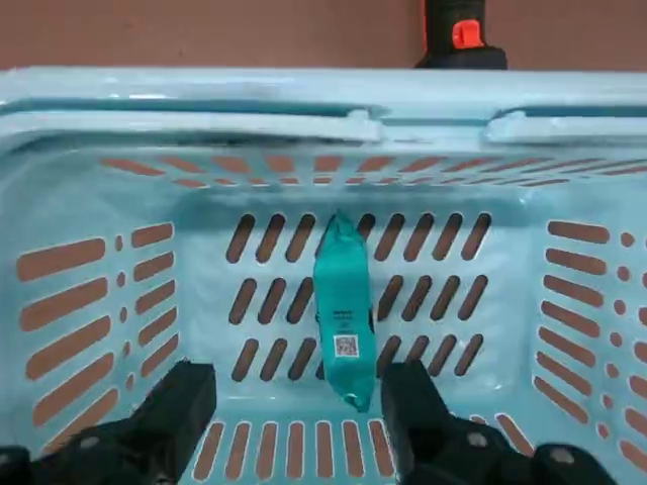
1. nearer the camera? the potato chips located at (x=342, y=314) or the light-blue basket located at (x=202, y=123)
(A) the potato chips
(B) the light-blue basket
B
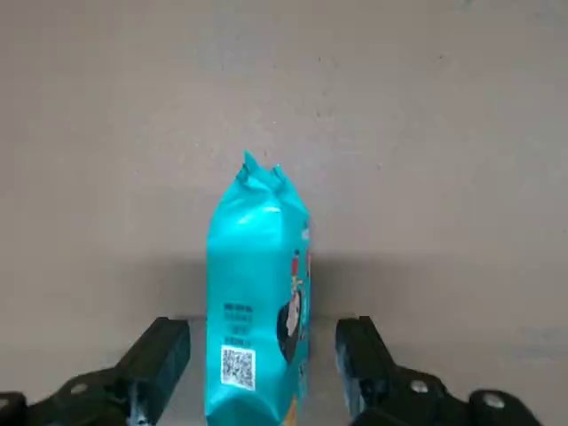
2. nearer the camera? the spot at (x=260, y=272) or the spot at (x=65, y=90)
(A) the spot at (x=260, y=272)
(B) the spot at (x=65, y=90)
A
